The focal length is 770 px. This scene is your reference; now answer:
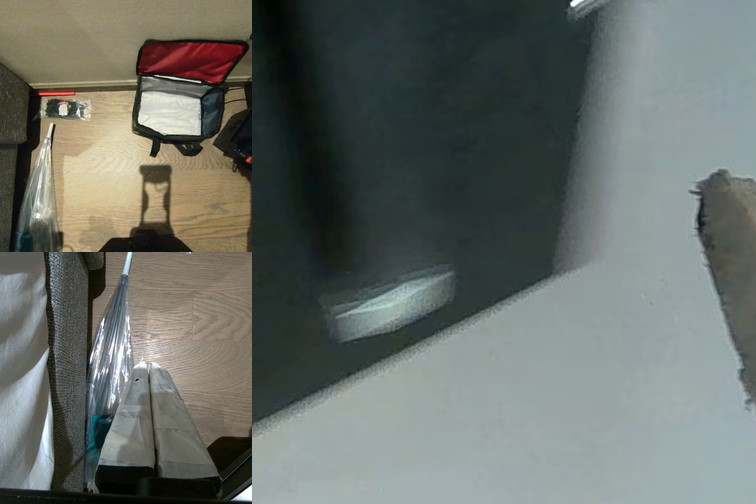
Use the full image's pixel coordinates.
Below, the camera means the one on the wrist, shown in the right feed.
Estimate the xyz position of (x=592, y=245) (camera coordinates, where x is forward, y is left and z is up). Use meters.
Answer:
(0.410, -0.044, 0.003)

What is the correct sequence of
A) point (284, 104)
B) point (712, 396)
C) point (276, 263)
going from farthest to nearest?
point (712, 396) > point (276, 263) > point (284, 104)

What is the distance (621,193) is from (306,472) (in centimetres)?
26.8

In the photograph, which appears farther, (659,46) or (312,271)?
(659,46)

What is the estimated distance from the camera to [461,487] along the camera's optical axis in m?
0.423

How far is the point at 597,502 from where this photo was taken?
1.252 ft

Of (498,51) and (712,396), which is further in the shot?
(712,396)

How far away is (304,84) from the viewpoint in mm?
169

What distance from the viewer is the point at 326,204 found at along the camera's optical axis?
202mm

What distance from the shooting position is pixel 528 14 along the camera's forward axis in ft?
0.621

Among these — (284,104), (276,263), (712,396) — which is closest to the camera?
(284,104)

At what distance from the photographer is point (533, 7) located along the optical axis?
189mm

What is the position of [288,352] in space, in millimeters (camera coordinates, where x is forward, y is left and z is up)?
(245, 71, -33)

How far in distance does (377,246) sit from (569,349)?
0.200 meters

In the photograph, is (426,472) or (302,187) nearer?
(302,187)

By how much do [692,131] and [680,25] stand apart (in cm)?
5.8

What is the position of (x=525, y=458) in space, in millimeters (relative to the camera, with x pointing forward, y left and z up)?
(406, -10, -107)

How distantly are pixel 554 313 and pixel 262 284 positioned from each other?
22.3 cm

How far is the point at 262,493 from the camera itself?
0.507m

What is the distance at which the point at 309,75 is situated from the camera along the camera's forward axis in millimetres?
167

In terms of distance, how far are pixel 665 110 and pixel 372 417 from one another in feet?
0.804

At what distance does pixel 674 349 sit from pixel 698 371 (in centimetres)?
1.5

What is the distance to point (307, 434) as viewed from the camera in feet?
1.620
